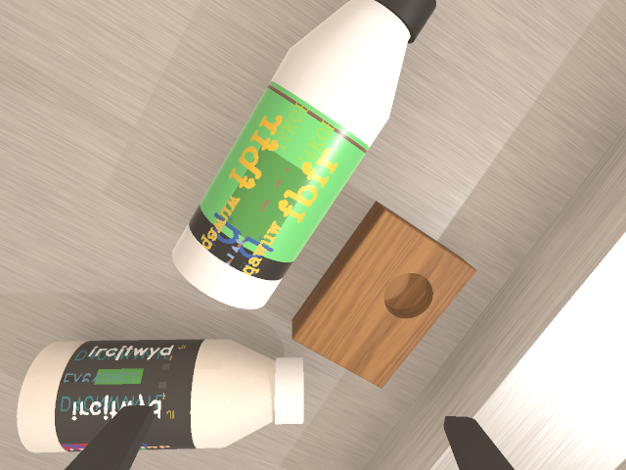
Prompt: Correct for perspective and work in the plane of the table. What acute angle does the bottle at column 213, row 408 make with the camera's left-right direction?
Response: approx. 1°

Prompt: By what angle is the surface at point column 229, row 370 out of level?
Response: approx. 63°

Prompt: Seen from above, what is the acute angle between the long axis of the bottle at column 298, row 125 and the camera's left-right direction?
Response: approx. 57°

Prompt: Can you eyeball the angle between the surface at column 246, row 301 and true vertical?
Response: approx. 55°

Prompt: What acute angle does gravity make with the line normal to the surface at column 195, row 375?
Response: approx. 54°

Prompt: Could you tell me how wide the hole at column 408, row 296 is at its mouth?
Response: approx. 2.3 cm

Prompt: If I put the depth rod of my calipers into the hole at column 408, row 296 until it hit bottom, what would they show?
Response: approx. 0.9 cm

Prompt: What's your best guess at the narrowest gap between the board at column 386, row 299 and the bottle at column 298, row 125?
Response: approx. 2.2 cm

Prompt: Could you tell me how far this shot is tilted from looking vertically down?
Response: approx. 17°

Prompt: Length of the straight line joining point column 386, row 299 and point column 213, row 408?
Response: approx. 9.3 cm

